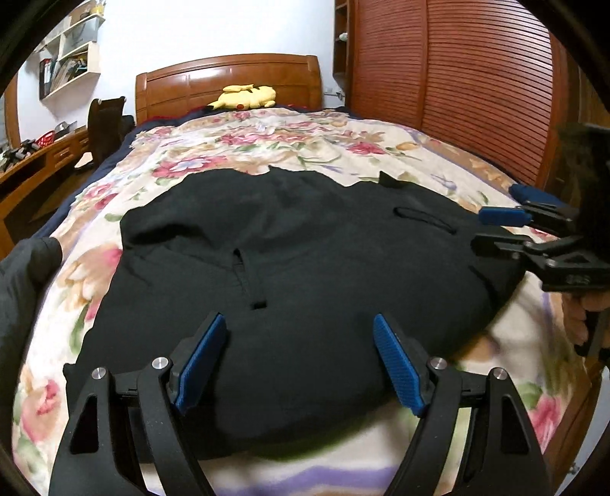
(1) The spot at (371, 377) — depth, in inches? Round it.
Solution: approx. 4 inches
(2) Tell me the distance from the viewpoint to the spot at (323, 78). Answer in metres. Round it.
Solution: approx. 1.56 metres
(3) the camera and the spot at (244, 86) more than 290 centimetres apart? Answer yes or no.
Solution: no
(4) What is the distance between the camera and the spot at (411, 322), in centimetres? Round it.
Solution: approx. 13 centimetres
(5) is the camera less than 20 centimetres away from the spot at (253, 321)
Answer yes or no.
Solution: yes
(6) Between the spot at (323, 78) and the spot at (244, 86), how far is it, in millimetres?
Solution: approx. 725 millimetres
